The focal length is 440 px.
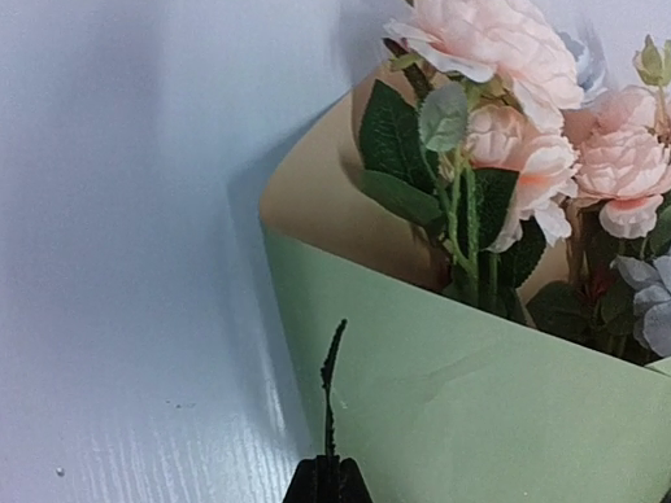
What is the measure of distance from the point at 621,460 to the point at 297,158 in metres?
0.189

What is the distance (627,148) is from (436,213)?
0.370ft

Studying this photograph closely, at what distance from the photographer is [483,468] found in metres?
0.134

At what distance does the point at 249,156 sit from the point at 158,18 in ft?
0.256

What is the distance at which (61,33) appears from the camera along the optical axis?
0.504ft

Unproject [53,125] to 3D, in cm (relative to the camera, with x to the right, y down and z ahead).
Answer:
(-11.6, -5.2, 15.2)

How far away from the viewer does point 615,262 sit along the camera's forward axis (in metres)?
0.198

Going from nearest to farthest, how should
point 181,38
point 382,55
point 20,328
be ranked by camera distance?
1. point 20,328
2. point 181,38
3. point 382,55

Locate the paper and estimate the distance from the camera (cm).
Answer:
(484, 428), 13.2 cm

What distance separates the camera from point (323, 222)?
182 millimetres

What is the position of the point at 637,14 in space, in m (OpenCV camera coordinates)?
(0.259, -0.202, 0.279)

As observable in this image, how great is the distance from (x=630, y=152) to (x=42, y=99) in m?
0.271

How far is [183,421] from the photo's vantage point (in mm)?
161

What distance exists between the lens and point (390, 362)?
0.424 ft

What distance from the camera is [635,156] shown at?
0.594ft

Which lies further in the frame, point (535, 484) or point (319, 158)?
point (319, 158)

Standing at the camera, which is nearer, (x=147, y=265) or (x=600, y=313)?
(x=147, y=265)

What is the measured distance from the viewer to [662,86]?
0.203 m
